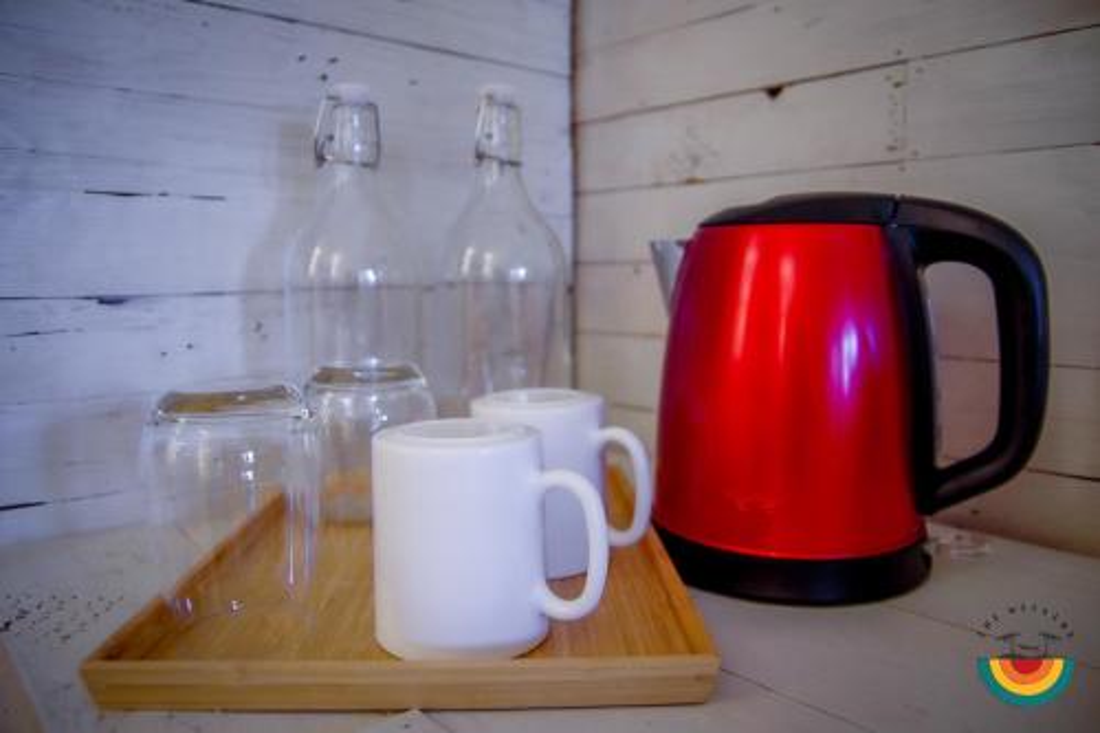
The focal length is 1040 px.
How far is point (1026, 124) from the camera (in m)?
0.567
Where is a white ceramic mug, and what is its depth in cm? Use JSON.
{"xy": [469, 540], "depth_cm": 41.5}
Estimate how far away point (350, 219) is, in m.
0.681
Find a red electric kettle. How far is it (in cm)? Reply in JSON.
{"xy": [826, 392], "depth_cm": 48.8}
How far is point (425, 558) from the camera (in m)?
0.418
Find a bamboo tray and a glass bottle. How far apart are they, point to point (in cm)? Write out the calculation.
Bamboo tray: pixel (372, 679), depth: about 40.6 cm
Glass bottle: pixel (496, 278), depth: about 75.2 cm
Gap across the image: about 18.8 cm
Depth gap = 75.2 - 40.6 = 34.6 cm
Total distance = sqrt(gap across the image^2 + depth gap^2) = sqrt(18.8^2 + 34.6^2) = 39.4 cm
